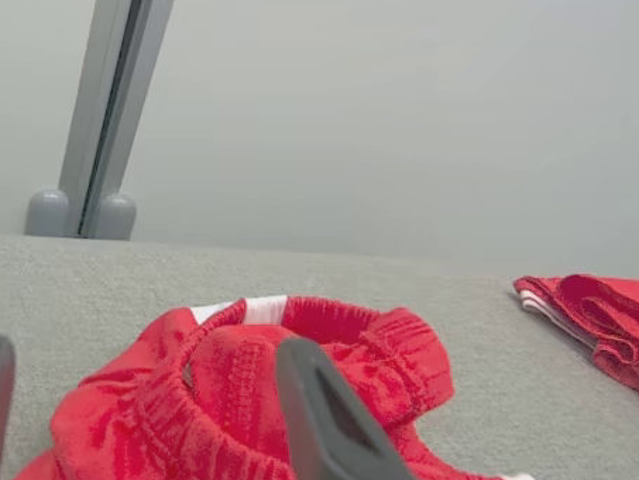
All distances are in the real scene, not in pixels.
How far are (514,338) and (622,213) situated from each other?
0.621 metres

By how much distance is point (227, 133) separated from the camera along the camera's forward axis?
686mm

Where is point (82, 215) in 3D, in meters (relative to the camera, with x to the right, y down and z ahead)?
(-0.232, -0.026, 0.656)

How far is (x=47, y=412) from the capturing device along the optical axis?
0.242 m

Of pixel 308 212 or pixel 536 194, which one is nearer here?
pixel 308 212

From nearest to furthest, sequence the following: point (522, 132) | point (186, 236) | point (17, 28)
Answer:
1. point (17, 28)
2. point (186, 236)
3. point (522, 132)

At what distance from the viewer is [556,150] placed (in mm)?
883

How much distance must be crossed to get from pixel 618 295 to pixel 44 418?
1.175ft

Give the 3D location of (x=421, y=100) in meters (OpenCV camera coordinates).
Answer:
(0.098, -0.139, 0.763)

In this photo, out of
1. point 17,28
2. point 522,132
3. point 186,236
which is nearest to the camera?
point 17,28

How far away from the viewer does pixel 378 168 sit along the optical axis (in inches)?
31.15

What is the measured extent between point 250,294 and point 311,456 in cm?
29.5

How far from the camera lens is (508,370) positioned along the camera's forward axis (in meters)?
0.408

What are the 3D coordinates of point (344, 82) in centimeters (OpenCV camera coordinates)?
(2.0, -15.1, 70.9)

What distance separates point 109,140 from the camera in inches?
25.14

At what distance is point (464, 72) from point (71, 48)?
399mm

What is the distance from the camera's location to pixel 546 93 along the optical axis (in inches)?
32.57

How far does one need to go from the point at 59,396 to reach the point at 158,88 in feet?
1.407

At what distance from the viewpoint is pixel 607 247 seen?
103.6cm

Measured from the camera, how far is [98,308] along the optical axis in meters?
0.312

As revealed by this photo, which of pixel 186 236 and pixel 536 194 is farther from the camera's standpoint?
pixel 536 194

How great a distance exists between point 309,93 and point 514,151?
27.9cm
